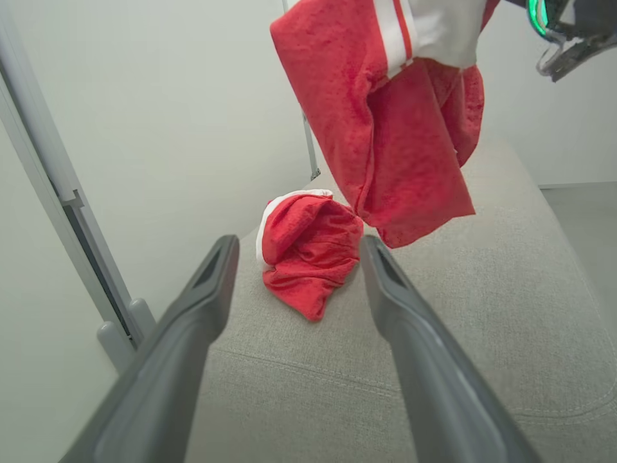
<question>Let me know the depth of pixel [374, 118]. Use centimeters. Leave out the unit.</question>
<answer>20.2</answer>
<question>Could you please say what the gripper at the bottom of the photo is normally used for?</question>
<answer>Grasping and holding objects</answer>
<question>Which is the more distant of pixel [383, 81] and pixel [539, 317]?</question>
<answer>pixel [539, 317]</answer>
<question>Along the camera's optical axis, how much farther is pixel [114, 215] than the spot near [508, 290]? Use centimeters. Leave out the unit.</question>
<answer>32.3</answer>
<question>Could you estimate how far pixel [44, 326] is from the camera? Use centimeters. Leave out the unit.</question>
<answer>53.6</answer>
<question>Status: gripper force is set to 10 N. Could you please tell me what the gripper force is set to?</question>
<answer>The gripper force is set to 10 N.</answer>
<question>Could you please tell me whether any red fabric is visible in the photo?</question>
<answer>Yes, there is.</answer>
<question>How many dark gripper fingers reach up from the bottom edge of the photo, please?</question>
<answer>There are two gripper fingers.</answer>
